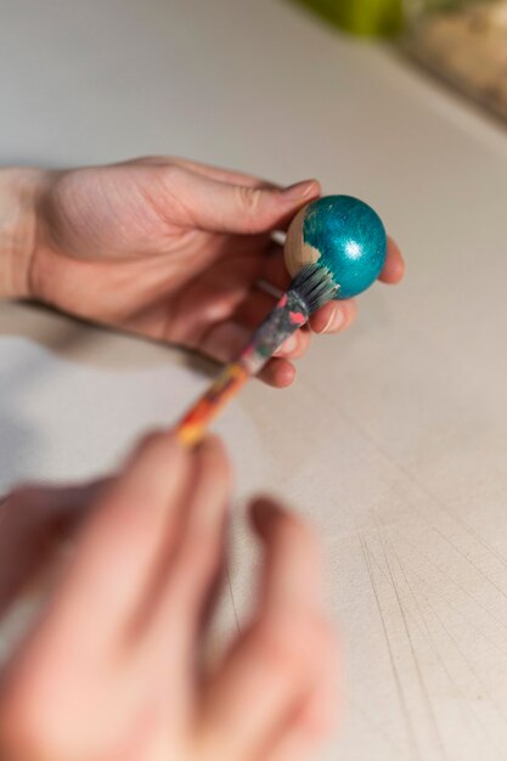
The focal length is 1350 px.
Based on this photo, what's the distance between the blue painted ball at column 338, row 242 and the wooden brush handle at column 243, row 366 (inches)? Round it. Roughly 3 inches in a straight line.
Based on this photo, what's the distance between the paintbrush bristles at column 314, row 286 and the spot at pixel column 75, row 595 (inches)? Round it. Roughly 7 inches in a straight line.
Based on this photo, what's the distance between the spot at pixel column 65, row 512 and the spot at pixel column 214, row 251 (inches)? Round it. Roughly 8 inches in a straight line.
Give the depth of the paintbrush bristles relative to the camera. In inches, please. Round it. Approximately 20 inches.
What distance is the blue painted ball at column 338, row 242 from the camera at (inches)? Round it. Somewhere near 20 inches.
